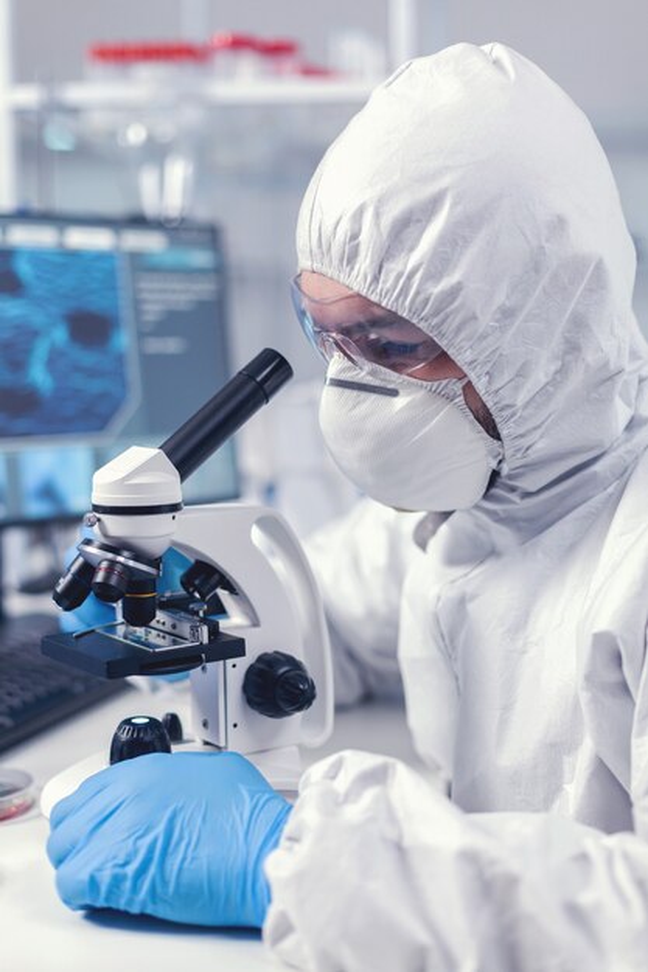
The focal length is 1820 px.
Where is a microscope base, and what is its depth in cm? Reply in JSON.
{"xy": [264, 763], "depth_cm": 128.0}
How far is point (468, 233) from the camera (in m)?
1.196
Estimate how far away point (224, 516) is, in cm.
124.6
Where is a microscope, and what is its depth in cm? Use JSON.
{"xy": [210, 609], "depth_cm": 129.5}
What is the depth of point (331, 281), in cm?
125.9
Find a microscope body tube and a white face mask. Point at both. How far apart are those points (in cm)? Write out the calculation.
Microscope body tube: pixel (226, 412), depth ~ 125.6 cm
White face mask: pixel (406, 438), depth ~ 125.1 cm
Offset in the image plane ~ 12.6 cm
Depth offset = 125.6 - 125.1 = 0.5 cm
Total distance = sqrt(offset in the image plane**2 + depth offset**2) = sqrt(12.6**2 + 0.5**2) = 12.6 cm
